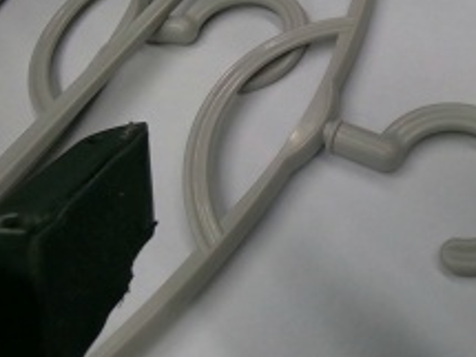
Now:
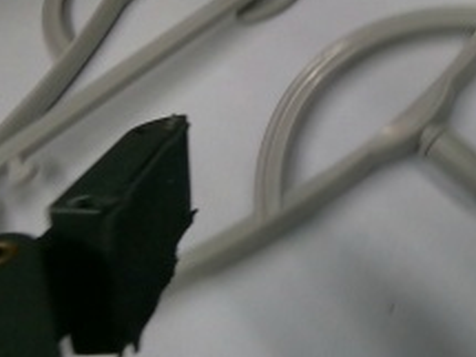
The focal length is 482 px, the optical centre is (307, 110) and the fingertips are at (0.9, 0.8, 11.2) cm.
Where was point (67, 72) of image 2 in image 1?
[51, 132]
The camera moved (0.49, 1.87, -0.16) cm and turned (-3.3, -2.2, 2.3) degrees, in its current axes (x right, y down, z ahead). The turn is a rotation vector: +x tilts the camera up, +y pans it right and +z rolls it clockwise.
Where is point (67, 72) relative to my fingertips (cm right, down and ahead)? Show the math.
Same point in image 1: (51, 132)
Lens distortion: small
Without the rotation = (51, 132) rotated by (3.3, 2.2, -2.3) degrees = (75, 114)
Disparity in y = 114 − 72 = 42 px
Pixels from centre = 114 − 110 = 4 px
Depth = (focal length × move down − pixels from centre × move ahead) / disparity = (482 × 1.87 − 4 × (-0.16)) / 42 = (901.34 − (-0.64)) / 42 = 901.98 / 42 = 21.5 cm
Right of the camera = (x − centre x) × depth / focal length = (67 − 307) × 21.5 / 482 = -10.7 cm
Down from the camera = (y − centre y) × depth / focal length = (72 − 110) × 21.5 / 482 = -1.7 cm
Offset = (right, down, depth) − fingertips = (-10.7, -1.7, 21.5) − (0.9, 0.8, 11.2) = (-11.6, -2.5, 10.3) cm
Between the fingers? no
